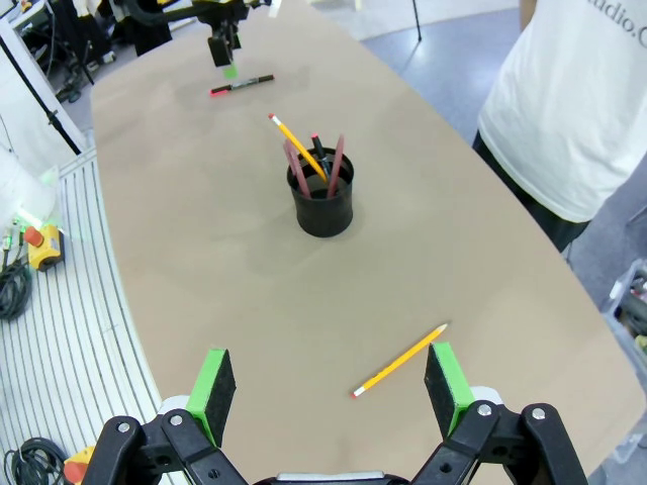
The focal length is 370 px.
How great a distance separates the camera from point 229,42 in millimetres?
549

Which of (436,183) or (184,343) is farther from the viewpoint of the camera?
(436,183)

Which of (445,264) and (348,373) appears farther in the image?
(445,264)

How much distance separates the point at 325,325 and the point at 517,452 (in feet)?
1.265

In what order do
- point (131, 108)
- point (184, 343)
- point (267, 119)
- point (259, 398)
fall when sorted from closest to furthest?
point (259, 398) → point (184, 343) → point (267, 119) → point (131, 108)

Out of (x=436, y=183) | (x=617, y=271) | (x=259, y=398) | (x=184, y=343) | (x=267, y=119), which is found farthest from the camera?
(x=617, y=271)

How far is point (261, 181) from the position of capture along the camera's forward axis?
56.7cm

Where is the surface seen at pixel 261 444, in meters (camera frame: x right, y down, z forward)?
(-0.076, 0.235, 0.405)

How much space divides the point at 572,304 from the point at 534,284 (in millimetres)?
72

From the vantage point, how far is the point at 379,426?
16.01 inches

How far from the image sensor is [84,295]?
0.648m

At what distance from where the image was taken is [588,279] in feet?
4.640

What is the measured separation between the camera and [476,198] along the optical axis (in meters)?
0.530

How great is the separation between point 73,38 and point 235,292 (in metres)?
2.892

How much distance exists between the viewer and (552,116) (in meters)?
0.523

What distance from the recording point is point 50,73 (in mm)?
2441

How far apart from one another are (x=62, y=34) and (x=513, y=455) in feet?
11.620

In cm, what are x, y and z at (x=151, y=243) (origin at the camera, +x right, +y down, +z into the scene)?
(-27.0, -1.5, 53.3)

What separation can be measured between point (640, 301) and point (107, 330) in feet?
5.967

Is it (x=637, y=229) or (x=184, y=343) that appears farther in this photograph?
(x=637, y=229)

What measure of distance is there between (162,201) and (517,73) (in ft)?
2.234

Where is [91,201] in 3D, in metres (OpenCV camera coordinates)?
(-0.552, -0.121, 0.749)

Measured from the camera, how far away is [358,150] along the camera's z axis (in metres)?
0.582
